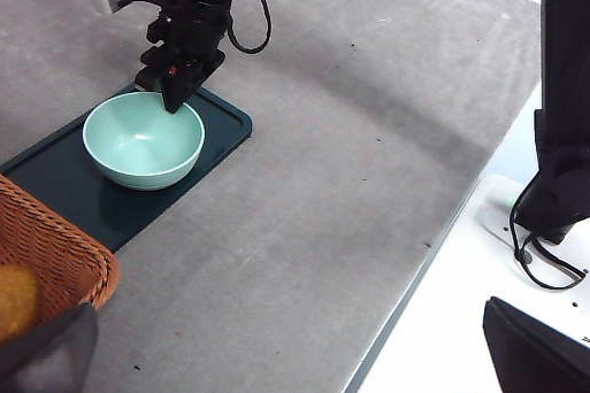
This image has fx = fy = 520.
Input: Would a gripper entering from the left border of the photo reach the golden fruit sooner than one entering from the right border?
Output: yes
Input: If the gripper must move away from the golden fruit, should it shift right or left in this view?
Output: right
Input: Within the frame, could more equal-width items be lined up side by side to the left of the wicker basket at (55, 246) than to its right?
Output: no
